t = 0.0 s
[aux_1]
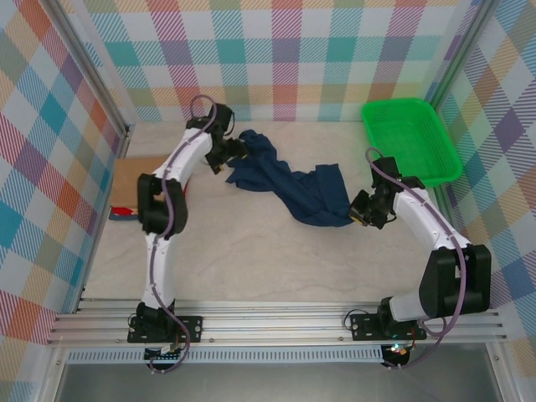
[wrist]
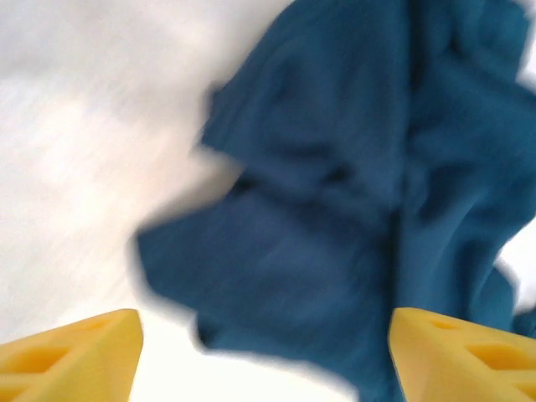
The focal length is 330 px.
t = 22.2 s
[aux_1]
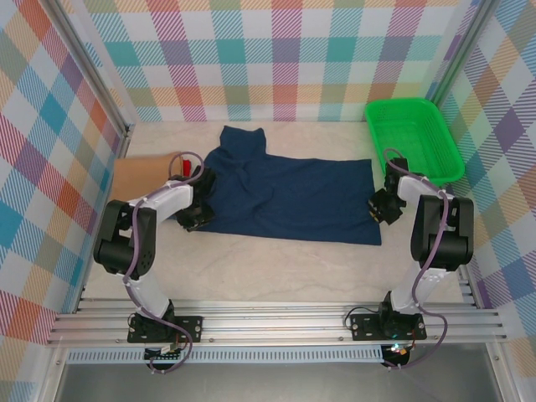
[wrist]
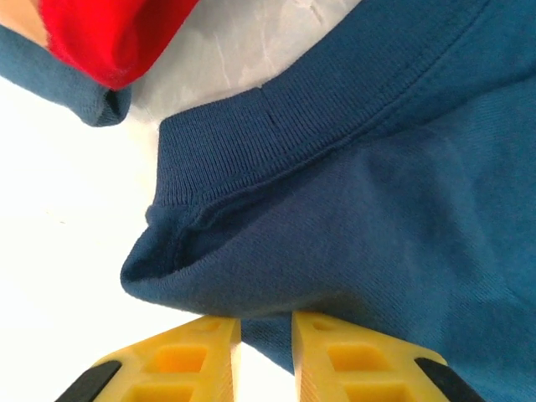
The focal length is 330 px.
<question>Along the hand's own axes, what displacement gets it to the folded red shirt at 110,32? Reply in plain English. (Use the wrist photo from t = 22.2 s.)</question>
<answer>Estimate: 2.2 centimetres to the left, 7.4 centimetres up and 1.6 centimetres back.</answer>
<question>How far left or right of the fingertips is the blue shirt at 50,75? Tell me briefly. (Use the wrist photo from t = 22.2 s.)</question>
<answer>Roughly 4.5 centimetres to the left.</answer>
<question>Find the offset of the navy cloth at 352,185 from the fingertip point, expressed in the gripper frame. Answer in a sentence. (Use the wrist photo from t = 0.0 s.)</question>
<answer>The navy cloth at 352,185 is 4.6 centimetres to the right, 0.5 centimetres up and 9.1 centimetres forward.</answer>
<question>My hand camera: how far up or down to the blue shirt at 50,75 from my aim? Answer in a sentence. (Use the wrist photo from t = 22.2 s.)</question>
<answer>Nudge it 6.6 centimetres up.</answer>
